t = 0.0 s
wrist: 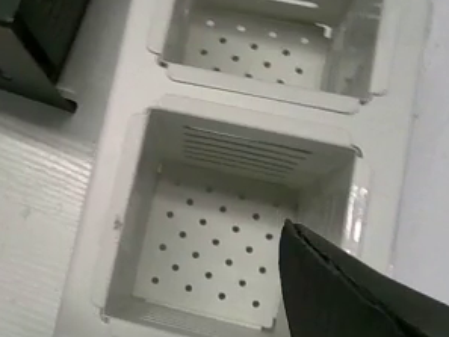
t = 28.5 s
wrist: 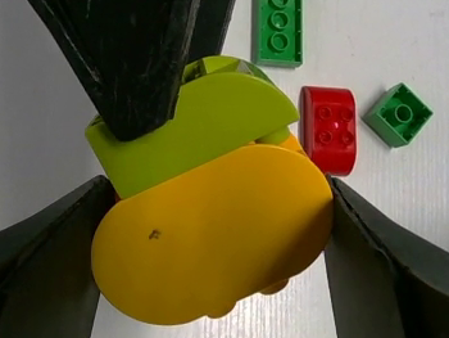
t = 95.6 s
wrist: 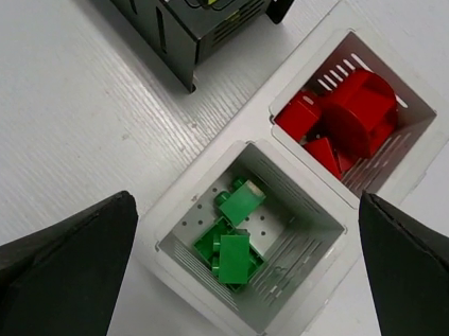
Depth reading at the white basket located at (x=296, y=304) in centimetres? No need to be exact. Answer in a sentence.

The distance between the lens and the white basket located at (x=296, y=304) is 23 centimetres.

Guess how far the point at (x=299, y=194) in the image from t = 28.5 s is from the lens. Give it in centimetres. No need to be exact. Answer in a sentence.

The scene depth at the point at (x=299, y=194) in the image from t = 28.5 s is 13 centimetres.

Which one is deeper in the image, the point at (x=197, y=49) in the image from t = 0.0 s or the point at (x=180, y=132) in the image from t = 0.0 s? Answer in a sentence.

In terms of distance to the camera, between the point at (x=180, y=132) in the image from t = 0.0 s and the point at (x=197, y=49) in the image from t = 0.0 s the larger belongs to the point at (x=197, y=49) in the image from t = 0.0 s.

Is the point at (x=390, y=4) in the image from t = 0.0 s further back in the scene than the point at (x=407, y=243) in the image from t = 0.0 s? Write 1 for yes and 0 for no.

0

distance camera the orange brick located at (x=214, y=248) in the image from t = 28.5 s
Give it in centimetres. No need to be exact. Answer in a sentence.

Seen from the camera, the orange brick located at (x=214, y=248) in the image from t = 28.5 s lies at a depth of 13 centimetres.

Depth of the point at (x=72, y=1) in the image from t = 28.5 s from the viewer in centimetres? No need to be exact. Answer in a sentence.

The distance between the lens and the point at (x=72, y=1) in the image from t = 28.5 s is 10 centimetres.

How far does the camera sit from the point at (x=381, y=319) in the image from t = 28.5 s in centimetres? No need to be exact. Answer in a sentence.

The estimated depth of the point at (x=381, y=319) in the image from t = 28.5 s from the camera is 9 centimetres.

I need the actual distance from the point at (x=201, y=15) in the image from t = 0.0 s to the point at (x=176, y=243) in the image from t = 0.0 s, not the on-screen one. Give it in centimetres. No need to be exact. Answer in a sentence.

The actual distance between the point at (x=201, y=15) in the image from t = 0.0 s and the point at (x=176, y=243) in the image from t = 0.0 s is close to 13 centimetres.

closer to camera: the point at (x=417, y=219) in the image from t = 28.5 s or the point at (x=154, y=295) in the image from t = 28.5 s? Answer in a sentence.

Between the point at (x=417, y=219) in the image from t = 28.5 s and the point at (x=154, y=295) in the image from t = 28.5 s, the one closer to the camera is the point at (x=154, y=295) in the image from t = 28.5 s.

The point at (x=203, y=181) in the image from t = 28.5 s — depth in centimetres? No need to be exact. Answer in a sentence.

From where the picture was taken, the point at (x=203, y=181) in the image from t = 28.5 s is about 12 centimetres away.

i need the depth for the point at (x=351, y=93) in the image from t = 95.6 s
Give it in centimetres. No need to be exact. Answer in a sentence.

From the lens, the point at (x=351, y=93) in the image from t = 95.6 s is about 26 centimetres away.

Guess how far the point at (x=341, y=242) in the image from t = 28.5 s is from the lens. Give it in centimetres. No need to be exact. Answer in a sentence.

The point at (x=341, y=242) in the image from t = 28.5 s has a depth from the camera of 12 centimetres.

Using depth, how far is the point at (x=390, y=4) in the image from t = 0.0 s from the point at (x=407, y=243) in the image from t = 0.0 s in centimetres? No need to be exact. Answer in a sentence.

The point at (x=390, y=4) in the image from t = 0.0 s and the point at (x=407, y=243) in the image from t = 0.0 s are 16 centimetres apart.

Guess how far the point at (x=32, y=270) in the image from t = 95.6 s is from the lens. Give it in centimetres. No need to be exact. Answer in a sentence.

From the lens, the point at (x=32, y=270) in the image from t = 95.6 s is about 9 centimetres away.

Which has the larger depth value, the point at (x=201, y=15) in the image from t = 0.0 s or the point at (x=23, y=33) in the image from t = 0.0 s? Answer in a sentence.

Seen from the camera, of the point at (x=201, y=15) in the image from t = 0.0 s and the point at (x=23, y=33) in the image from t = 0.0 s the further one is the point at (x=201, y=15) in the image from t = 0.0 s.

